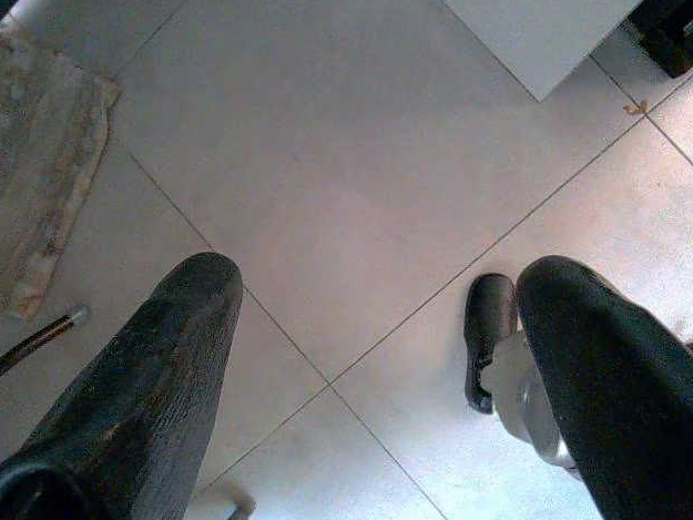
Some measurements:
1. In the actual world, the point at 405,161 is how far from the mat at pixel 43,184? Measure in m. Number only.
0.541
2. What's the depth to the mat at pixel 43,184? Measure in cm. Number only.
67.9
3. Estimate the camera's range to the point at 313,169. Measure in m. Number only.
0.631
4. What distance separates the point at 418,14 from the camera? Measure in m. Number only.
0.605
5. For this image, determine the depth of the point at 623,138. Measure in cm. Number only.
56.9
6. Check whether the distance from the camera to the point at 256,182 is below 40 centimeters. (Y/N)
N
